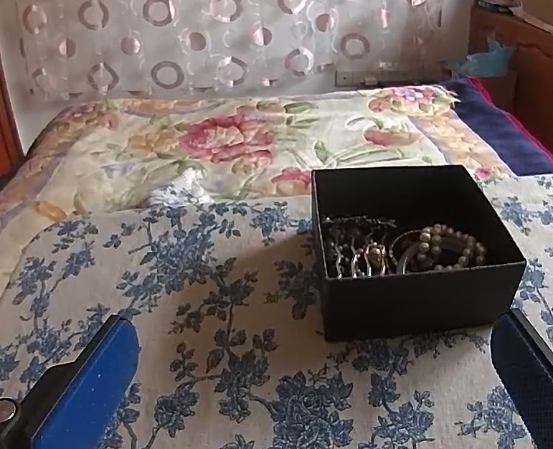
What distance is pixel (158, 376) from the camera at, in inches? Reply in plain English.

The estimated depth of pixel (158, 376) from the camera is 10.3 in.

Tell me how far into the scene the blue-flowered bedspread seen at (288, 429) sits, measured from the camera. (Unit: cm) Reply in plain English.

The depth of the blue-flowered bedspread seen at (288, 429) is 22.9 cm.

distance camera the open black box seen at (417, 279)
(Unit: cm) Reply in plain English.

The range from the camera to the open black box seen at (417, 279) is 24.0 cm.

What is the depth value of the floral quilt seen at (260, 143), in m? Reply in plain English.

In this image, the depth of the floral quilt seen at (260, 143) is roughly 1.184 m.

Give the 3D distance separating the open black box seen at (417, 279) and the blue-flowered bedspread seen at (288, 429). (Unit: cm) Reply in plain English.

The 3D distance between the open black box seen at (417, 279) and the blue-flowered bedspread seen at (288, 429) comes to 11.2 cm.

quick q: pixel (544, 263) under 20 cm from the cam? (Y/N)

N

